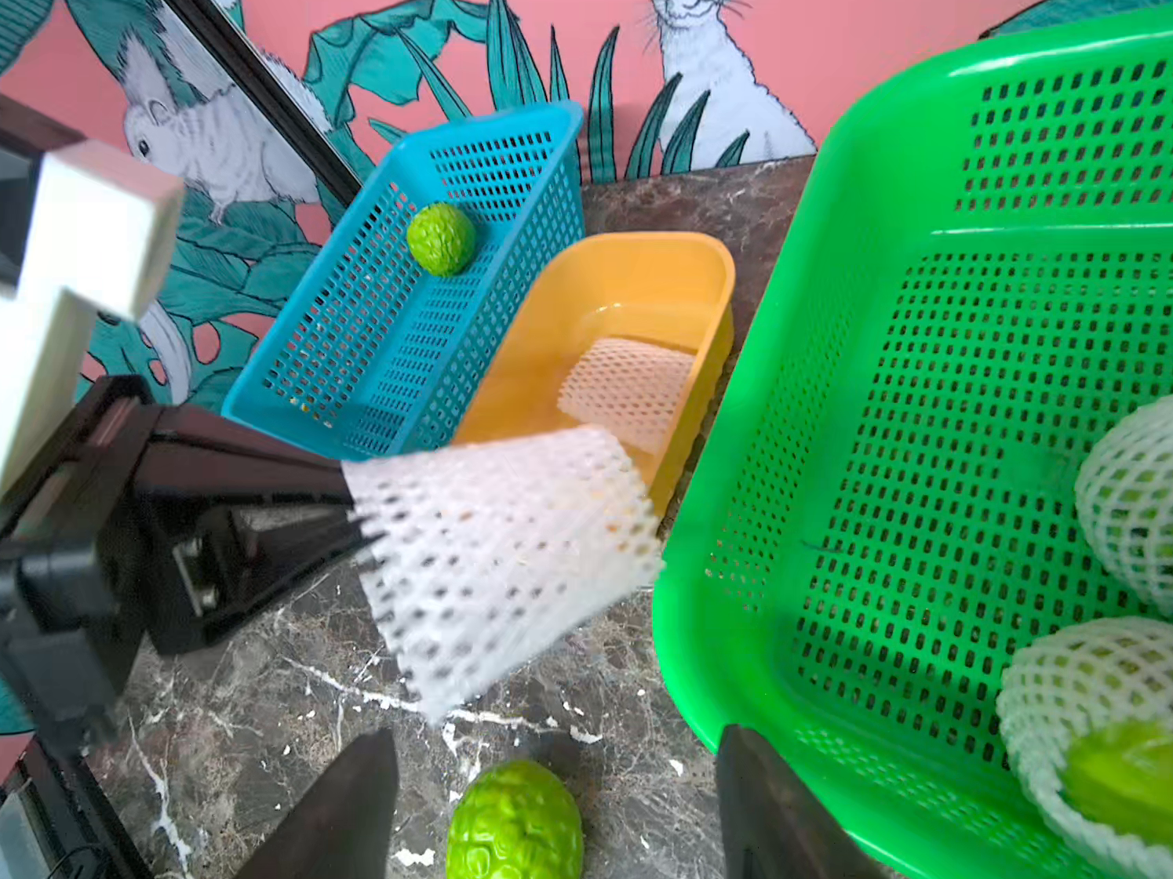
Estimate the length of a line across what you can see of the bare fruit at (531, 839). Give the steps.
Real span ≈ 7.0 cm
Edges: (447, 839), (584, 839)
Span in pixels = 584 - 447 = 137 px
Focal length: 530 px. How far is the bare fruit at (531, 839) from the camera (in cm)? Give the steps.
Depth = focal length · real span / span in pixels = 530 · 7.0 / 137 = 27.1 cm
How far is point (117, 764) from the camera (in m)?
0.51
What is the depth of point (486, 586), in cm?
16.3
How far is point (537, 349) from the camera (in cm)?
43.6
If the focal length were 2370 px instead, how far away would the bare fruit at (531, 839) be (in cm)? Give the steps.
Depth = focal length · real span / span in pixels = 2370 · 7.0 / 137 = 121.1 cm
